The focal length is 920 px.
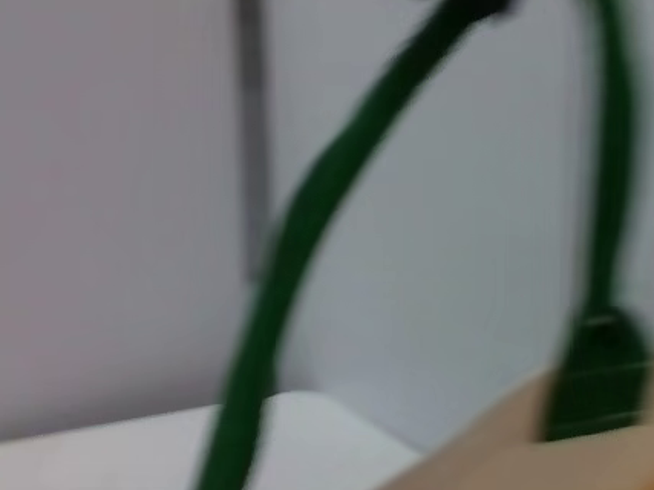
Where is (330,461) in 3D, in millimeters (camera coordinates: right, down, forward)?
(2, 168, 713)

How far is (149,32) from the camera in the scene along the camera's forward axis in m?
0.797

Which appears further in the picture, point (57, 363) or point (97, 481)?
point (57, 363)

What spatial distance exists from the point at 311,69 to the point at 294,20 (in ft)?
0.189

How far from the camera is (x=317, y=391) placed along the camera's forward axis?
89.5cm

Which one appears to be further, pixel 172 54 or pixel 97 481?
pixel 172 54

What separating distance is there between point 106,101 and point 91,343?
205mm

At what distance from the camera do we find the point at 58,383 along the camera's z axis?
0.801 meters

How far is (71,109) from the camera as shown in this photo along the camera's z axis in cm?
77.0

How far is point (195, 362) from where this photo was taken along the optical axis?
2.861 ft

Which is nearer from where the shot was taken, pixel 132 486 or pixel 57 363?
pixel 132 486

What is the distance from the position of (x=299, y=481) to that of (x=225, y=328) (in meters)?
0.239

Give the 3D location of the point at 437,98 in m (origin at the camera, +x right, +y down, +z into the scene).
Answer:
(0.081, -0.107, 0.680)

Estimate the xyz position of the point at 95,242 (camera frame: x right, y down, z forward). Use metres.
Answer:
(-0.194, -0.001, 0.799)

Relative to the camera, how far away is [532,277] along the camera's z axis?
0.602 meters

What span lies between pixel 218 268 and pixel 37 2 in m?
0.272

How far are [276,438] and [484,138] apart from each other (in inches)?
11.90

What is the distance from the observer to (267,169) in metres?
0.885

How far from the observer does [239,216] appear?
34.52 inches

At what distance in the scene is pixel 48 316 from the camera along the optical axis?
787mm

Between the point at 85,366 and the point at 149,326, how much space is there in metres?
0.065
